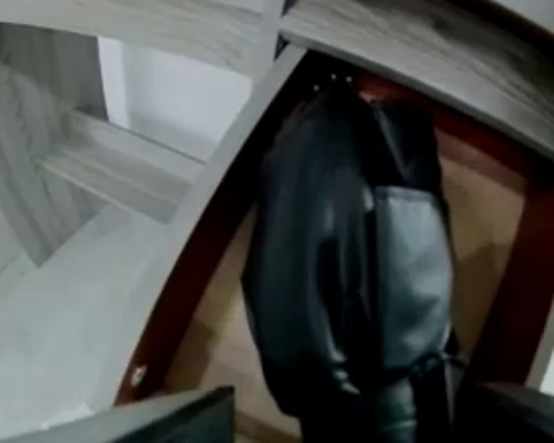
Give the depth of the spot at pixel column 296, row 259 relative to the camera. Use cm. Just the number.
11.1
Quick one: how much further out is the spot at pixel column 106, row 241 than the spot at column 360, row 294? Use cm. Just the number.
71.9
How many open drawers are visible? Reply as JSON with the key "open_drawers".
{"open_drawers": 1}
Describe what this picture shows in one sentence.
A shiny black, leather-like item lies in an open drawer of a piece of furniture with a grey wood-grain finish, seen from above.
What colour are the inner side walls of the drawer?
The inner side walls of the drawer are reddish-brown.
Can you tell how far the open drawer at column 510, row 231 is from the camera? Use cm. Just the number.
18.5
